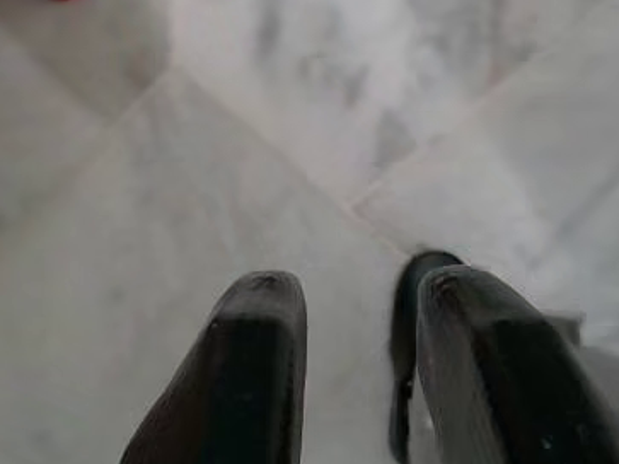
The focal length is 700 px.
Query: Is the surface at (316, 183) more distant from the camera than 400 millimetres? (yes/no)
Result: Yes
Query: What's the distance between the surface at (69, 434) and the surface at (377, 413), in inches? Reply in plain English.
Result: Straight-line distance, the surface at (69, 434) to the surface at (377, 413): 11.8 inches.
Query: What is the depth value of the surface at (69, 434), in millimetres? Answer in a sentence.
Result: The distance between the lens and the surface at (69, 434) is 666 millimetres.
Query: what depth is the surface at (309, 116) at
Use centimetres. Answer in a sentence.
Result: The z-distance from the camera to the surface at (309, 116) is 65.1 centimetres.
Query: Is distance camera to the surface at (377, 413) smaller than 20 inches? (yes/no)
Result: No
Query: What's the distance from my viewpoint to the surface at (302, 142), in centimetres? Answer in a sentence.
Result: In this image, the depth of the surface at (302, 142) is roughly 65.0 centimetres.
